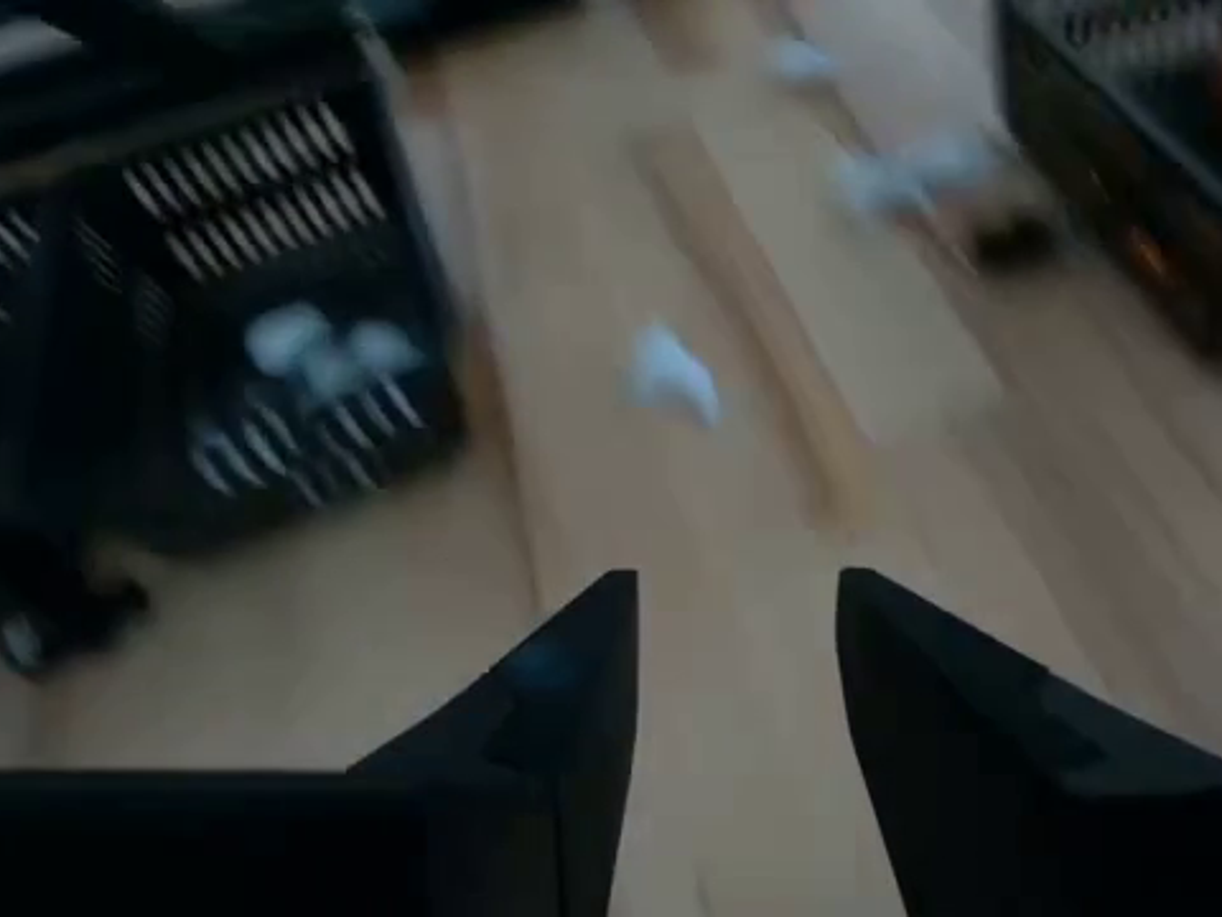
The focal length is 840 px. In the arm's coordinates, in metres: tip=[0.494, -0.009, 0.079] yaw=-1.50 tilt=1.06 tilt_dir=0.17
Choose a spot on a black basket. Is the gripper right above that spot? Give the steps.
Black basket: at (1187, 189)
Spot straight below the gripper: (775, 806)
Offset right in the image: about 0.109 m
Offset up in the image: about 0.118 m
Image right, in the arm's axes = (cos(yaw), sin(yaw)) = (cos(-1.50), sin(-1.50)) = (0.071, -0.997)
Image up, in the arm's axes = (-sin(yaw), cos(yaw)) = (0.997, 0.071)
Move = offset right * image right + offset up * image up = 0.109 * (0.071, -0.997) + 0.118 * (0.997, 0.071) = (0.125, -0.100) m
New position = tip + move = (0.494, -0.009) + (0.125, -0.100) = (0.619, -0.109) m
Distance to move = sqrt(0.125^2 + (-0.100)^2) = 0.160 m
Lined up (within 0.02 m)? 0.160 >= 0.02, so no
